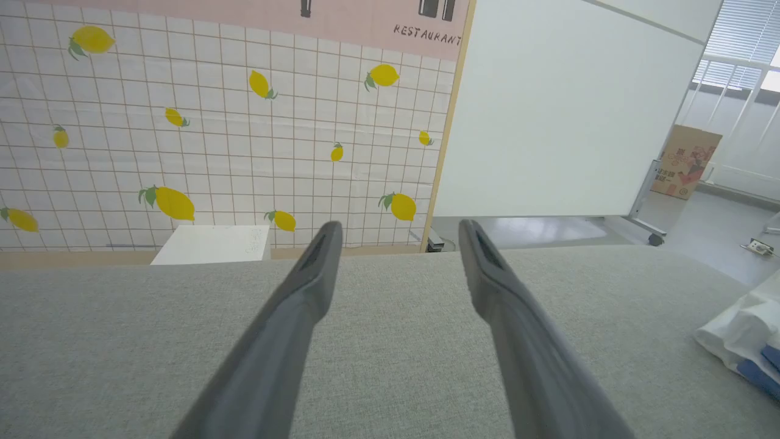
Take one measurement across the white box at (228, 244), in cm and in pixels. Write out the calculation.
Actual span: about 23.5 cm
Edge pixels: (164, 244), (269, 244)
Span in the image = 269 - 164 = 105 px
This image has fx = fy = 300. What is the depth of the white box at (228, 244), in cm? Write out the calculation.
Depth = focal length * actual span / span in the image = 300 * 23.5 / 105 = 67.1 cm
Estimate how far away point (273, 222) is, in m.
0.820
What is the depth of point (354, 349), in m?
0.238
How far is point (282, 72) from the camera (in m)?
0.670
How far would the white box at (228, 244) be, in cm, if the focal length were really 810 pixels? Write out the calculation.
Depth = focal length * actual span / span in the image = 810 * 23.5 / 105 = 181.3 cm
